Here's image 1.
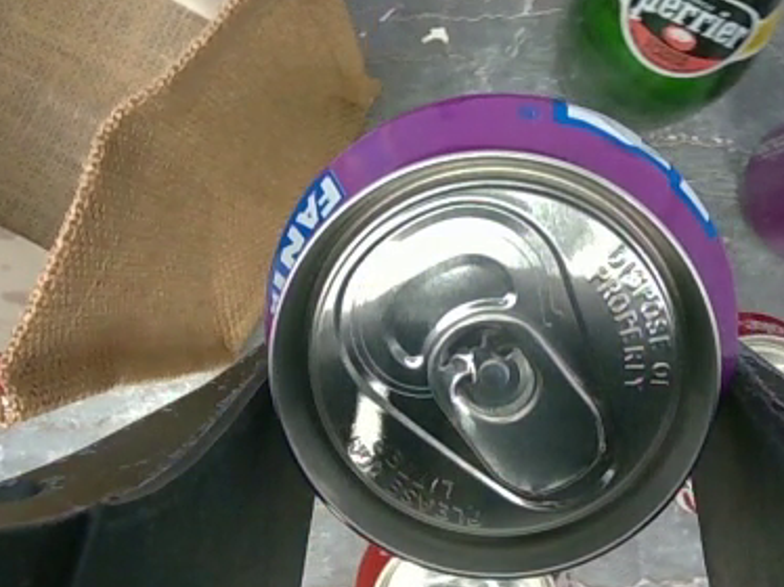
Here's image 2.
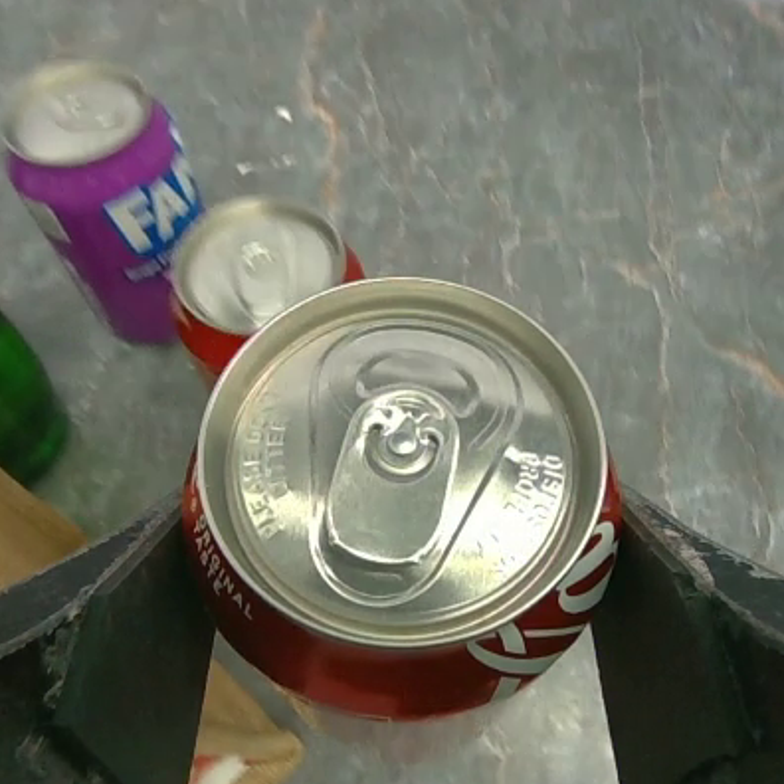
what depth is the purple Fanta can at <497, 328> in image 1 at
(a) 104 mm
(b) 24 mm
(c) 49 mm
a
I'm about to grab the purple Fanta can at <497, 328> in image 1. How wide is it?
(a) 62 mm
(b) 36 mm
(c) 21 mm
a
